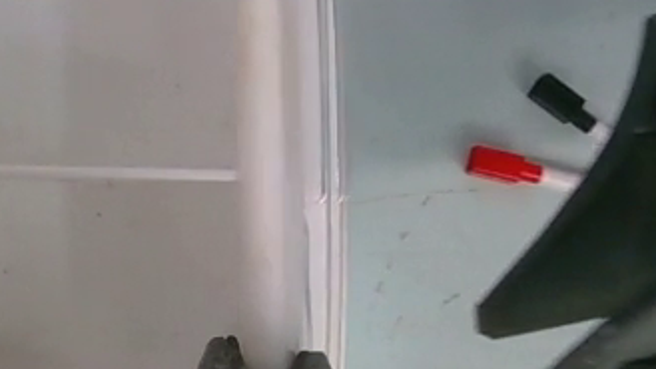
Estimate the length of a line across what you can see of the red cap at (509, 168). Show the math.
Actual size ≈ 3.5 cm
Edge pixels: (470, 158), (541, 176)
Size in the image = √((541 − 470)² + (176 − 158)²) = 73 px
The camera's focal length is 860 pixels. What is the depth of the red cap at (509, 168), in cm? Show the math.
Distance from the camera = focal length × actual size / size in the image = 860 × 3.5 / 73 = 41.2 cm
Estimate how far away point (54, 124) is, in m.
0.220
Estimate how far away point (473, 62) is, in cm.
40.8
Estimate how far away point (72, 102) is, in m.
0.219
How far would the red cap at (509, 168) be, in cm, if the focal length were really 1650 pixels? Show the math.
Distance from the camera = focal length × actual size / size in the image = 1650 × 3.5 / 73 = 79.1 cm
